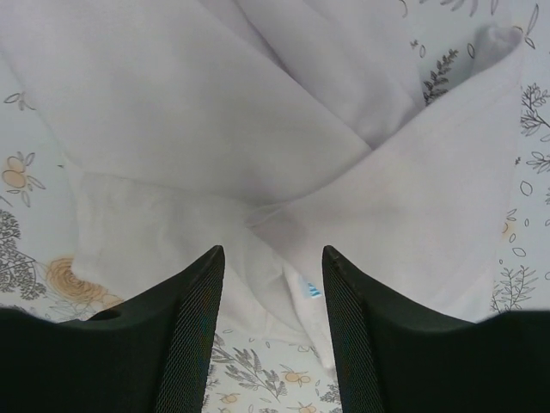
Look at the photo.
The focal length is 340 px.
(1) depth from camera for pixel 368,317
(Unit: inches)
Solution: 3.0 in
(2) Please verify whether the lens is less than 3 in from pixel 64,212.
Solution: nope
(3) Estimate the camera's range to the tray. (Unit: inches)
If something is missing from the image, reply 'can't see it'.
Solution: can't see it
